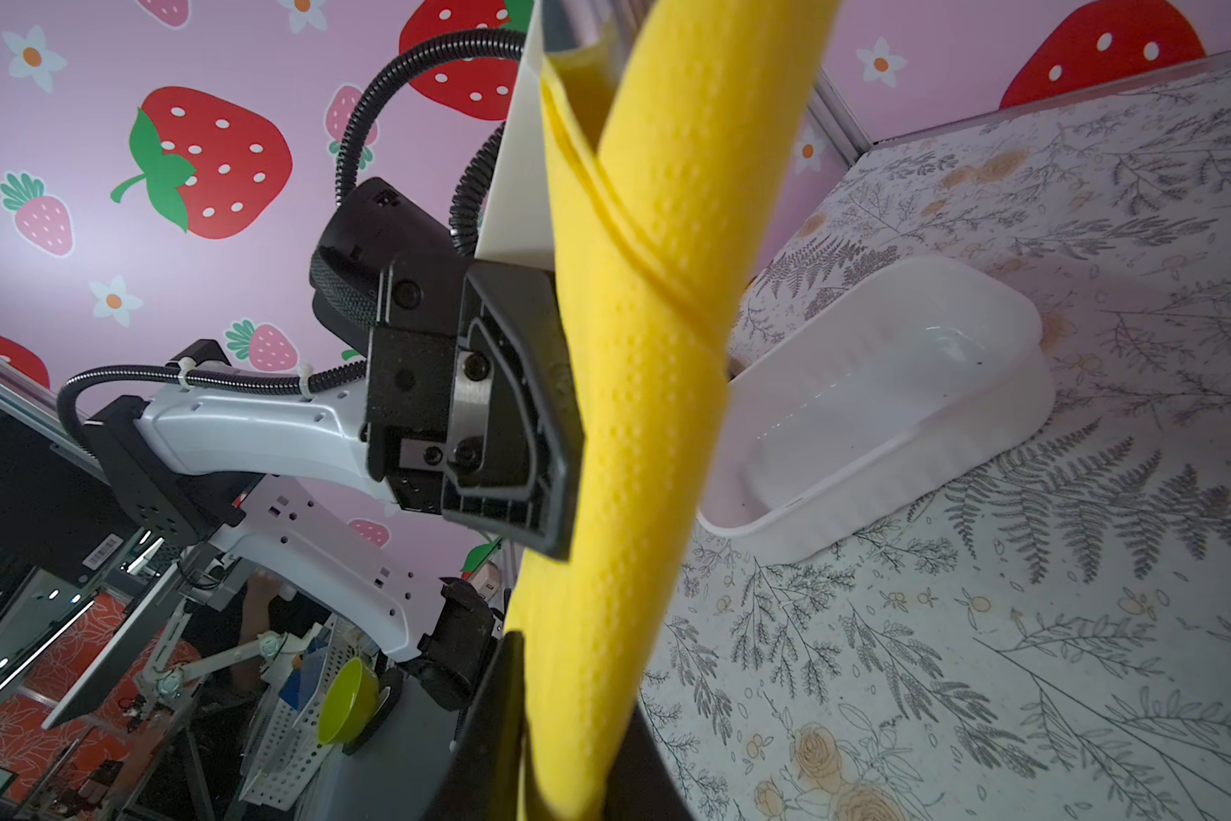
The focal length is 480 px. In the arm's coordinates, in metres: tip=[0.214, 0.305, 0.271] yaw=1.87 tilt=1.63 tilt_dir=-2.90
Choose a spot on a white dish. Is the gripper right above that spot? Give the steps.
White dish: pixel (904, 386)
Where the gripper would land: below the picture
Offset right in the picture ≈ 0.162 m
Offset up in the picture ≈ 0.286 m
Picture right, in the arm's axes = (cos(yaw), sin(yaw)) = (cos(1.87), sin(1.87)) = (-0.295, 0.956)
Picture up, in the arm's axes = (-sin(yaw), cos(yaw)) = (-0.956, -0.295)
Move = offset right · picture right + offset up · picture up = 0.162 · (-0.295, 0.956) + 0.286 · (-0.956, -0.295) = (-0.321, 0.071) m
Target = tip + move = (0.214, 0.305) + (-0.321, 0.071) = (-0.107, 0.376) m
Distance to move = √((-0.321)² + 0.071²) = 0.329 m
Lined up (within 0.02 m)? 0.329 ≥ 0.02, so no
